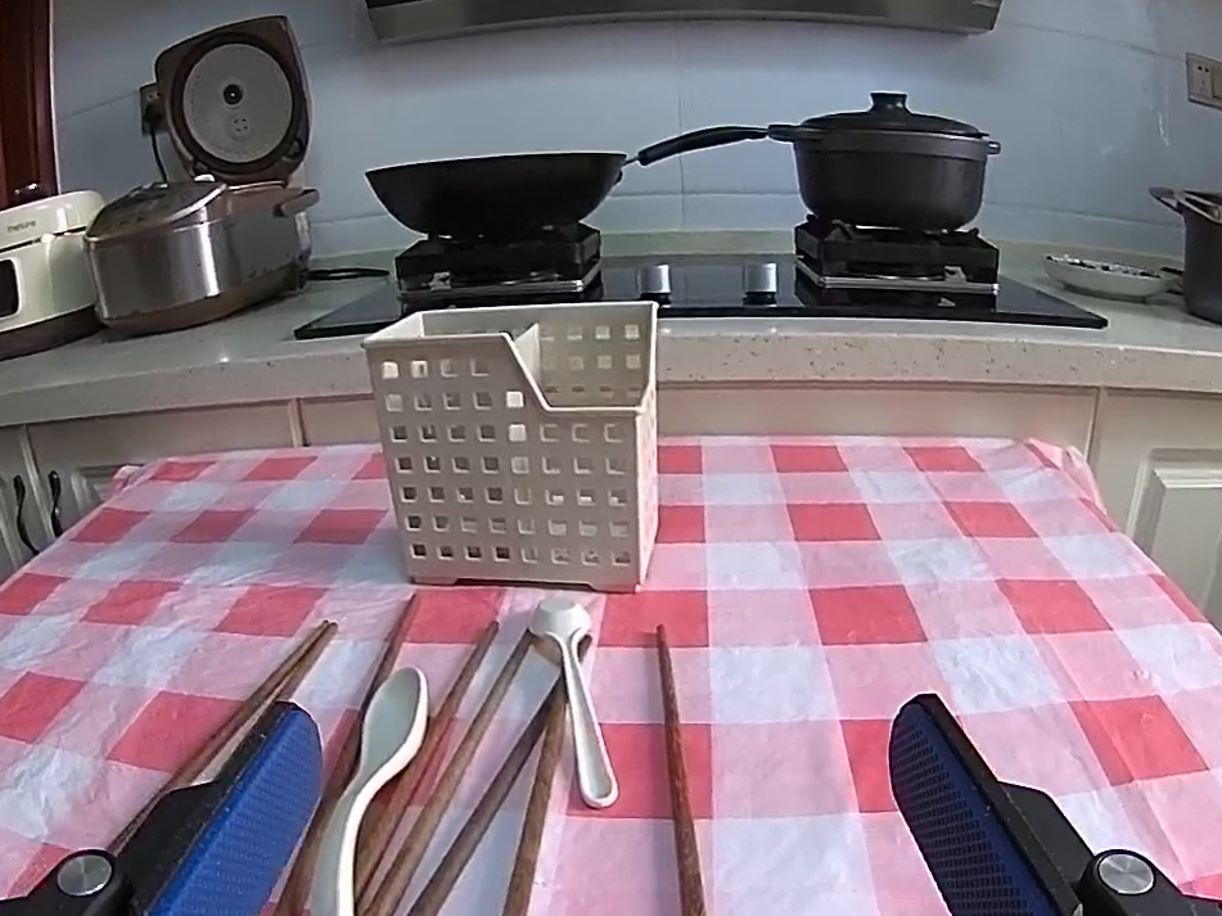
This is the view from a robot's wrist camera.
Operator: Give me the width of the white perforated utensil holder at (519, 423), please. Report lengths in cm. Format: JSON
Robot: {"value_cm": 14.8}
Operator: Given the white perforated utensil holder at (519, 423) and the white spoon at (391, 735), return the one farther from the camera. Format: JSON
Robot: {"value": "white perforated utensil holder"}
